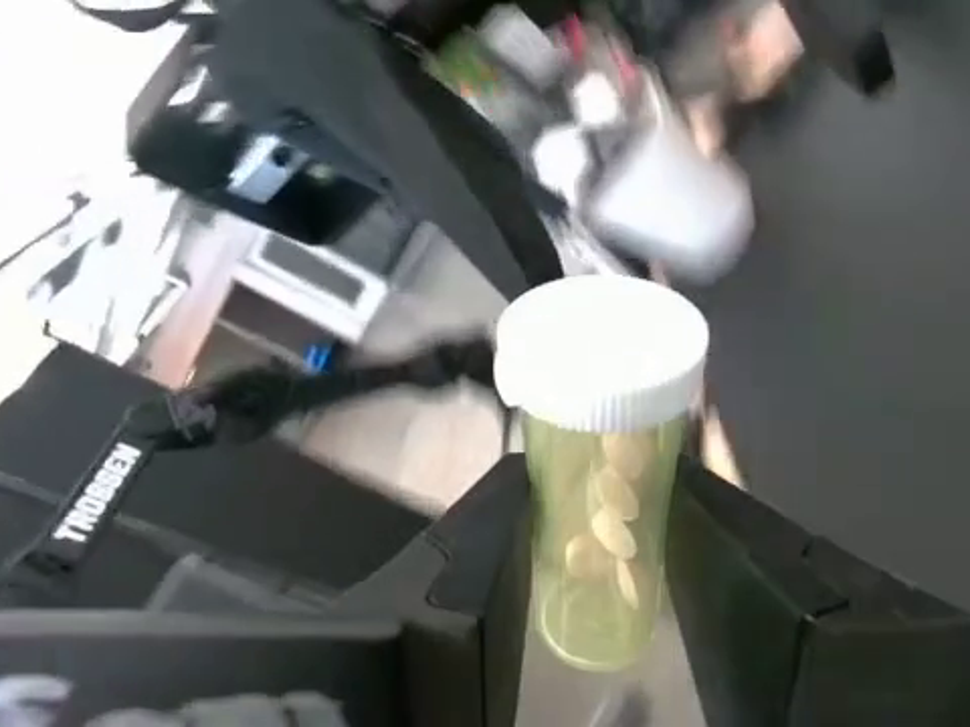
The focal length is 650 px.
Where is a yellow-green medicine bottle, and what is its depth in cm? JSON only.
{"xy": [603, 336], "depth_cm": 8.5}
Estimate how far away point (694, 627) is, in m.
0.09
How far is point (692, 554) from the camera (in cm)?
8.6
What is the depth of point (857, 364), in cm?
42.5
